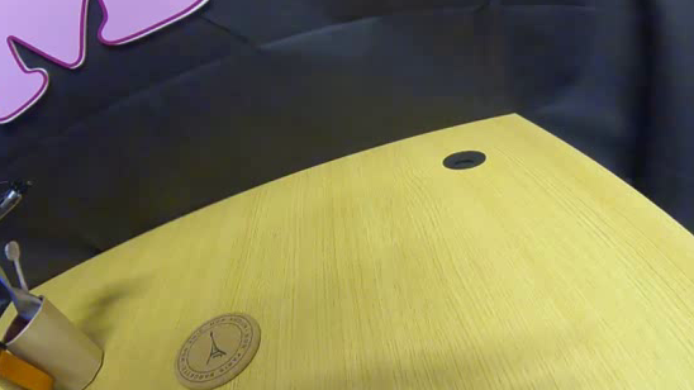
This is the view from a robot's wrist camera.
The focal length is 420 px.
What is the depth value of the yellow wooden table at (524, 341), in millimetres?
223 millimetres.
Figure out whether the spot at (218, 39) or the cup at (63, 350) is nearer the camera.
Looks like the cup at (63, 350).
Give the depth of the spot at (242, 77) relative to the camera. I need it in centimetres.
I'd say 52 centimetres.
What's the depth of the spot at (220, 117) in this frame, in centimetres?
Depth: 55 centimetres.
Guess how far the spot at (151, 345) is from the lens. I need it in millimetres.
It's about 350 millimetres away.
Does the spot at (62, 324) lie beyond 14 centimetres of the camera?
Yes.
